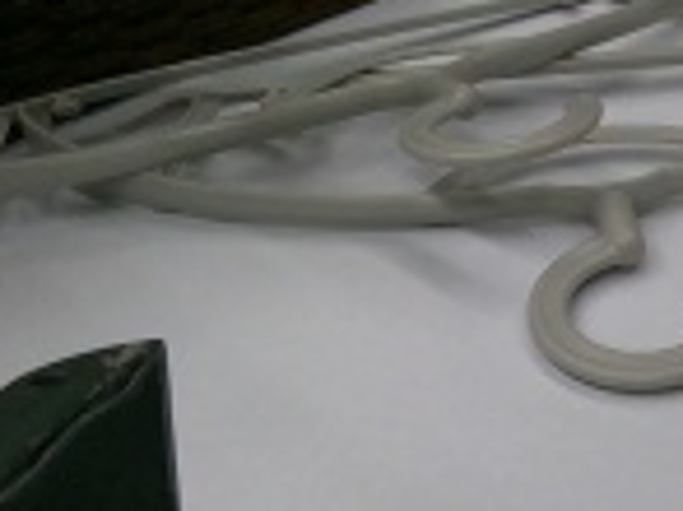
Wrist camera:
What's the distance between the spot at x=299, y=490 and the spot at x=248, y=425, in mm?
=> 30 millimetres
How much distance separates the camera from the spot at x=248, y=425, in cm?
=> 27.9 centimetres
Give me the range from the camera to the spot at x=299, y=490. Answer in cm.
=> 25.6 centimetres
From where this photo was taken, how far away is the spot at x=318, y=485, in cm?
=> 25.5 centimetres
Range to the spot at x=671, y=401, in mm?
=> 253 millimetres
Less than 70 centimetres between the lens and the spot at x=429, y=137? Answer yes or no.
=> yes
